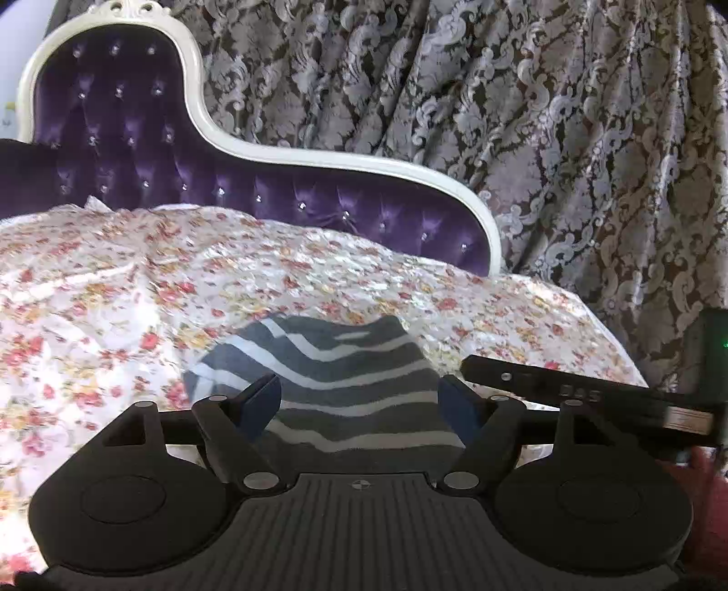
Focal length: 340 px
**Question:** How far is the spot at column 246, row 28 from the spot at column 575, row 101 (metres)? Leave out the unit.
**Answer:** 0.805

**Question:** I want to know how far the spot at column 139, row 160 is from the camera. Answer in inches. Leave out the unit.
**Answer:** 23.9

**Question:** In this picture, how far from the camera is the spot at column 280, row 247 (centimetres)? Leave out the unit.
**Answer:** 57.5

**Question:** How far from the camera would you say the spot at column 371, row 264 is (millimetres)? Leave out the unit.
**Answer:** 627

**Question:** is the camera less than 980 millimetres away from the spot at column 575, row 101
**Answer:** Yes.

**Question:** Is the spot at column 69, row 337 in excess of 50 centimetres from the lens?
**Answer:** No.

